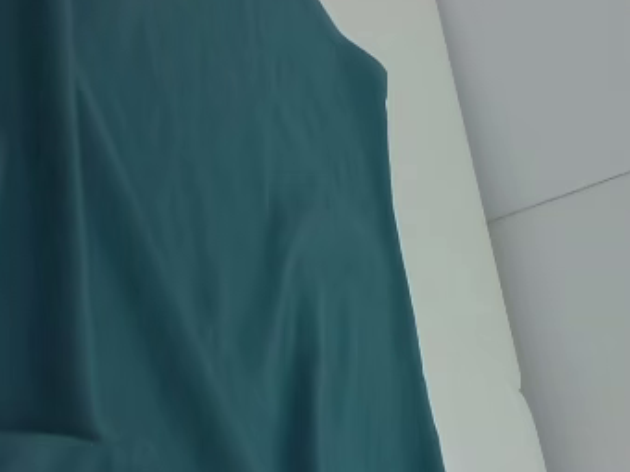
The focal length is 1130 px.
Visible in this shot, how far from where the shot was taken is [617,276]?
3.194 ft

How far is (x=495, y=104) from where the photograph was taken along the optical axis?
108.9 centimetres

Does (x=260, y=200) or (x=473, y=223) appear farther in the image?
(x=473, y=223)

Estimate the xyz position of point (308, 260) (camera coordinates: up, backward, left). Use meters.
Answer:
(-0.011, -0.539, 0.003)

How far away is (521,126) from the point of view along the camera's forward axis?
106.8 centimetres

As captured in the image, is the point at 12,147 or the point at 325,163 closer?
the point at 12,147

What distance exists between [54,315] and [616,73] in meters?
0.830

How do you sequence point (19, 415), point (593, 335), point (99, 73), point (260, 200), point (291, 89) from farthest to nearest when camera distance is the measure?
point (593, 335)
point (291, 89)
point (260, 200)
point (99, 73)
point (19, 415)

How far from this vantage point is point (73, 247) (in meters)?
0.323

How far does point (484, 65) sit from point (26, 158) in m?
0.825

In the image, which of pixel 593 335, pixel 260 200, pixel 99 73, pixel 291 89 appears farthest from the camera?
pixel 593 335

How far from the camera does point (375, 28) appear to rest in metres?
0.852

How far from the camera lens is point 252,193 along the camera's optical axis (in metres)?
0.504

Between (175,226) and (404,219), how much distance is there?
13.47 inches

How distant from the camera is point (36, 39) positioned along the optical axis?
0.359m

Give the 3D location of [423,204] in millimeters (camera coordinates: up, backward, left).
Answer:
(23, -809, -78)

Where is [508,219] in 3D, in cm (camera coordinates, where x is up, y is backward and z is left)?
(1.6, -104.0, -17.9)

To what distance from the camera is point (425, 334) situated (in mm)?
698

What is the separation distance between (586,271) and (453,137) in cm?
16.7

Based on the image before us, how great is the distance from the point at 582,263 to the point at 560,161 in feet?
0.342

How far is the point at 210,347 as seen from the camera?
407mm

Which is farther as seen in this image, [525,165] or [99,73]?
[525,165]

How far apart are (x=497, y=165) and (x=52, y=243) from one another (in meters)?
0.784
